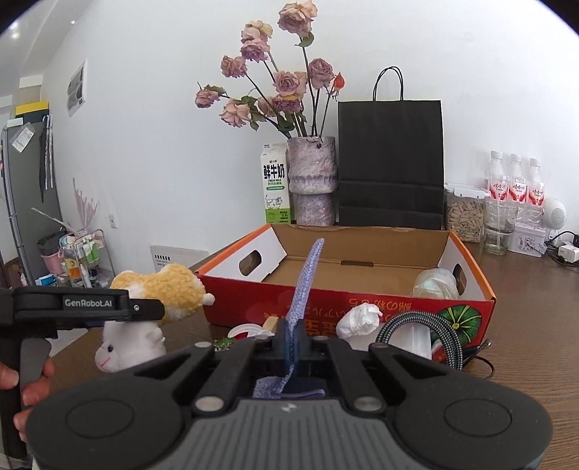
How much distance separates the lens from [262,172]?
29.10 inches

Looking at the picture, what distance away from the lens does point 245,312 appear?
0.293 meters

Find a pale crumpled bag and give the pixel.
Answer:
(433, 285)

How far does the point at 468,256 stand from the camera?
295 millimetres

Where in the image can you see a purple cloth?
(305, 281)

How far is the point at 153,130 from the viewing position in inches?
40.39

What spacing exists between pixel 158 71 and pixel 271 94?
2.000 feet

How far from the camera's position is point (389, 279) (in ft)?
1.334

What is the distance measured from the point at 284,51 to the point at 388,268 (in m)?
0.704

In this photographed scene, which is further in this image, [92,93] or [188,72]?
[92,93]

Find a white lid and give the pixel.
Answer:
(246, 331)

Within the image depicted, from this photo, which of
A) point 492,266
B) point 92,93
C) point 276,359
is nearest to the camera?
point 276,359

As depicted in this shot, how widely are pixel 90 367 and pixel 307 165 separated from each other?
2.002 ft

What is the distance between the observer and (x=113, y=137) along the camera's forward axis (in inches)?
46.13

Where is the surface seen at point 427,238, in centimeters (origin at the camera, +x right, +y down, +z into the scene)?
(23.2, 0.2, 41.2)

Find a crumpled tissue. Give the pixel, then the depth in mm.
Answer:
(358,320), 211 mm

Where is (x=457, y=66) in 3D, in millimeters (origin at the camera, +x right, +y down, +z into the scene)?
(437, -462, 505)

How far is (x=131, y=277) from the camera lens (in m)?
0.218

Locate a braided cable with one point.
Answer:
(416, 333)

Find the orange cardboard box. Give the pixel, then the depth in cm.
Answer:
(477, 289), 23.9 cm

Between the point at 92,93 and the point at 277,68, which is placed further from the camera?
the point at 92,93

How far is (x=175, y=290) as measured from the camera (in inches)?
9.14

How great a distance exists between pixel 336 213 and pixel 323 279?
1.148 feet
